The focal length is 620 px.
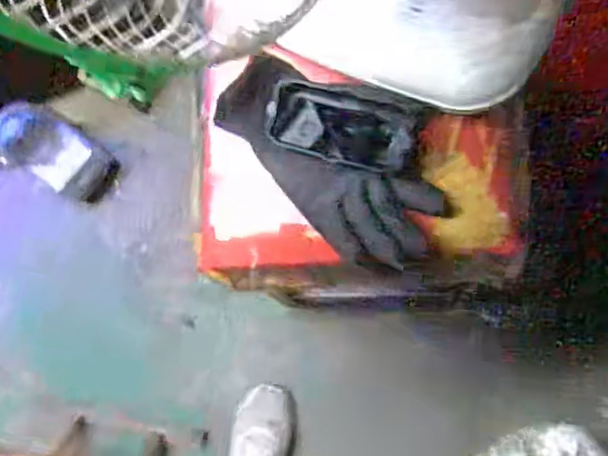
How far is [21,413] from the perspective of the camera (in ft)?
3.81

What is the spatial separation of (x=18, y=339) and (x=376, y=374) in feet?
2.11

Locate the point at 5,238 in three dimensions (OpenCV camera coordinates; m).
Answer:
(-0.544, 0.019, 1.121)

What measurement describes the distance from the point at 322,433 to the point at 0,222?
26.97 inches

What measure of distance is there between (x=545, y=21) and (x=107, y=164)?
794 millimetres

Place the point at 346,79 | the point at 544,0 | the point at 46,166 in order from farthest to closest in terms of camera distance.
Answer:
1. the point at 46,166
2. the point at 346,79
3. the point at 544,0

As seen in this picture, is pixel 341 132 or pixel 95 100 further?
pixel 95 100

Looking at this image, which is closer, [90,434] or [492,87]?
[492,87]

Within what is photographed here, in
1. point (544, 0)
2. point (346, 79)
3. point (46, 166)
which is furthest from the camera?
point (46, 166)

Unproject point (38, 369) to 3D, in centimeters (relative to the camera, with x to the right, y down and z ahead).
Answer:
(-46.7, 25.0, 108.4)

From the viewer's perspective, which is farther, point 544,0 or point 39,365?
point 39,365

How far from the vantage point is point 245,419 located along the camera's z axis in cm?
98.8

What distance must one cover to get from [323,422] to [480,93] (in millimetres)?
699

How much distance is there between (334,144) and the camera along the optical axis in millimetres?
484

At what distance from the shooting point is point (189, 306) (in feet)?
3.52

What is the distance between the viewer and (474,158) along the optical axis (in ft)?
1.60

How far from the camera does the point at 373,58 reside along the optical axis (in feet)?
1.56

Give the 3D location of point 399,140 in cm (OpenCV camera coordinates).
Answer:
(7.4, -6.7, 47.5)

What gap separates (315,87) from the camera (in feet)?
1.59

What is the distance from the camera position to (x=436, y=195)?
48.8 cm

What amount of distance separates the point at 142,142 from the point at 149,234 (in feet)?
0.53

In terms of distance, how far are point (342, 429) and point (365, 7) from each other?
2.391ft

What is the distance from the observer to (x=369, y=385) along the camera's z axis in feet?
3.30
